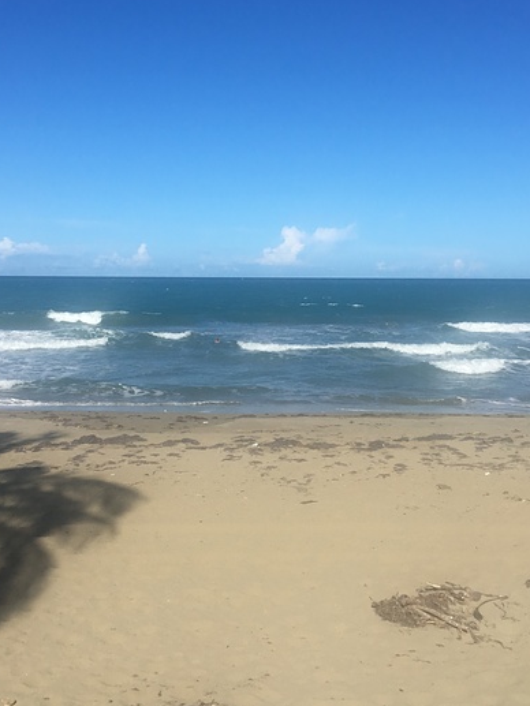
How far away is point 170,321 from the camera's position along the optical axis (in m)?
40.0

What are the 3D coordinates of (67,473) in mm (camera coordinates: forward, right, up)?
(8964, -2770, -1691)

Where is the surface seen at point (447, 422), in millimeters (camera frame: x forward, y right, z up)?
(13024, 3678, -1414)

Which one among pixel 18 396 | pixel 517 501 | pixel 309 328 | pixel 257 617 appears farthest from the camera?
pixel 309 328

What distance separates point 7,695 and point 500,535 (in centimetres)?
496

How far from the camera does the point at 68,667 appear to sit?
4464 mm

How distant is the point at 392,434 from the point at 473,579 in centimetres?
606

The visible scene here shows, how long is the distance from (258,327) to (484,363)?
17096 millimetres

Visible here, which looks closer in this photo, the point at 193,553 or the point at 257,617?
the point at 257,617

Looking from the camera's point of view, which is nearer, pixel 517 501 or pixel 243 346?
pixel 517 501

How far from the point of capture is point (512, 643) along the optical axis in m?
4.72

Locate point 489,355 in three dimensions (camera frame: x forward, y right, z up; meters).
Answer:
(24.71, 8.59, -0.12)

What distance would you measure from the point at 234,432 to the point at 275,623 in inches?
275

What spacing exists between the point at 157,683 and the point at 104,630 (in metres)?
0.87

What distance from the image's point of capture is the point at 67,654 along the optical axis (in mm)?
4620

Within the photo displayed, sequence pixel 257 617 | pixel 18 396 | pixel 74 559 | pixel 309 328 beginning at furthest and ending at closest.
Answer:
pixel 309 328, pixel 18 396, pixel 74 559, pixel 257 617

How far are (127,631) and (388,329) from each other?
105 ft

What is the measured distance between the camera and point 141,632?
16.3ft

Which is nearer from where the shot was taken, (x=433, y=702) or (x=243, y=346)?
(x=433, y=702)

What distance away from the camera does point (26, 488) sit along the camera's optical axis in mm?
8163

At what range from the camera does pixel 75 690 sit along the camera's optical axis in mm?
4201

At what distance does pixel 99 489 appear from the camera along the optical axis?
8161 millimetres

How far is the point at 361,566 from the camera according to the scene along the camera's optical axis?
6.09 metres
